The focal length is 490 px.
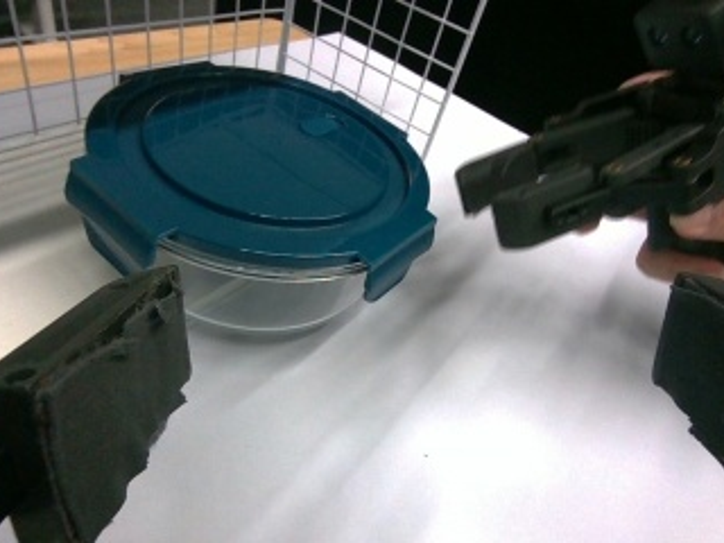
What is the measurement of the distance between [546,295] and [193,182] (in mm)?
242

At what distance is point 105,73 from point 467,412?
35.2cm

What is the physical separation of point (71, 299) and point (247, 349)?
0.080 m

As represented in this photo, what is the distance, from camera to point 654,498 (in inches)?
9.33

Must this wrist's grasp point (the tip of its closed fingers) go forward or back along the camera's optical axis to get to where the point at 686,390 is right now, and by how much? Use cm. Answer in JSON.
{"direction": "back", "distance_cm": 3.2}

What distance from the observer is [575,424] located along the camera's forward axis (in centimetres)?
25.8

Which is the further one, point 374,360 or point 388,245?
point 374,360

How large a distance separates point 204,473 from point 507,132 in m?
0.453

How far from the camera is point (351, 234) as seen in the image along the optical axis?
0.207m

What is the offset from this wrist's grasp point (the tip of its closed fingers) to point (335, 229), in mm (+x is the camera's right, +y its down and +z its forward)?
(-24, -25, 93)

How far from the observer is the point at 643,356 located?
313 millimetres

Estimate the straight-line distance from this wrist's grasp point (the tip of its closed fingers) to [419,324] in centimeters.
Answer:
17.1

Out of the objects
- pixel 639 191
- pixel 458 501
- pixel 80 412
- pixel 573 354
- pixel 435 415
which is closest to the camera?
pixel 80 412

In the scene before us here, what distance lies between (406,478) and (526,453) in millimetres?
66

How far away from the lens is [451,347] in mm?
276

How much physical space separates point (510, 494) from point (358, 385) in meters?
0.085

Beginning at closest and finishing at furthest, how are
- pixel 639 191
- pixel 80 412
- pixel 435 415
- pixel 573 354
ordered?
pixel 80 412 → pixel 639 191 → pixel 435 415 → pixel 573 354

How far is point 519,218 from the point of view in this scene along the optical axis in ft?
0.619

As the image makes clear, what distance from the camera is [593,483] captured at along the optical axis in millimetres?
235

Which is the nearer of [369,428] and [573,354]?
[369,428]

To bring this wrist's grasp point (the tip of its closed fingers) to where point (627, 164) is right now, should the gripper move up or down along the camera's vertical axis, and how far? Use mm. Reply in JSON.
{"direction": "up", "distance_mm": 48}

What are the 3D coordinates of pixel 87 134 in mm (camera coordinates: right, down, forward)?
(-116, -58, 209)

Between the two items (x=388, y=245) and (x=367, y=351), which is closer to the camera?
(x=388, y=245)

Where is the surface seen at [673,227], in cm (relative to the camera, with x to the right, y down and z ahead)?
(15.2, -2.1, 23.4)

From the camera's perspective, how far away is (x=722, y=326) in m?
0.074

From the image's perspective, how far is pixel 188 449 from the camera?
0.198 m

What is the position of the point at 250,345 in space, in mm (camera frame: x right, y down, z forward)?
(-55, 36, 242)
